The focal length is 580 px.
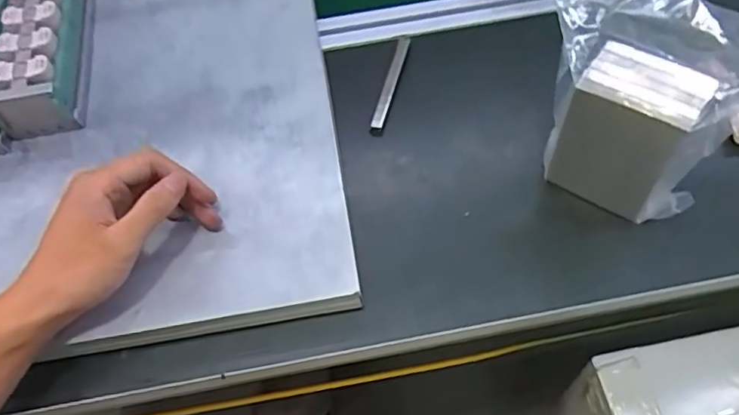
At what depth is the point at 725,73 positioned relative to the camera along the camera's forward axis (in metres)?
0.347

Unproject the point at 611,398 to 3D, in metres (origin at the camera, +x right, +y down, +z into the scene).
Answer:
(0.204, 0.161, 0.471)

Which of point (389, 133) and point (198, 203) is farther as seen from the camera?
point (389, 133)

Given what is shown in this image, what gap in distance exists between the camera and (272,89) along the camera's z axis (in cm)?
50.2

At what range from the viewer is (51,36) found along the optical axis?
0.489 m

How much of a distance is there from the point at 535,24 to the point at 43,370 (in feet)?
1.700

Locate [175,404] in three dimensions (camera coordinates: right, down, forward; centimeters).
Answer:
(-15.7, 15.9, 46.4)

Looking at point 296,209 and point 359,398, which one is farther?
point 359,398

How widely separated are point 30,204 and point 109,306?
114 mm

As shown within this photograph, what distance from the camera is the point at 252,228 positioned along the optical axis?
16.90 inches

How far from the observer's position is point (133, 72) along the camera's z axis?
52.3cm

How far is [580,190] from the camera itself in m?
0.450

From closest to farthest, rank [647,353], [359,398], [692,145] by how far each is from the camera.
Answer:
1. [692,145]
2. [647,353]
3. [359,398]

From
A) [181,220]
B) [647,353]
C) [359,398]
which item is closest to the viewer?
[181,220]

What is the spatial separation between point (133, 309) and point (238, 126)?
0.171 meters

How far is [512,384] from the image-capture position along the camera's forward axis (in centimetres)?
100.5

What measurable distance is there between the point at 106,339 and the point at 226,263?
0.096 meters

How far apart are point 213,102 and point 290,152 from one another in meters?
0.090

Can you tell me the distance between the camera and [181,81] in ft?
1.686

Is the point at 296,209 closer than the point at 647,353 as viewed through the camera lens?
Yes

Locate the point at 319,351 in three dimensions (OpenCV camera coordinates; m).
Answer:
(-0.035, 0.102, 0.404)

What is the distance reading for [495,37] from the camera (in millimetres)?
576

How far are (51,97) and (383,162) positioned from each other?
266 millimetres
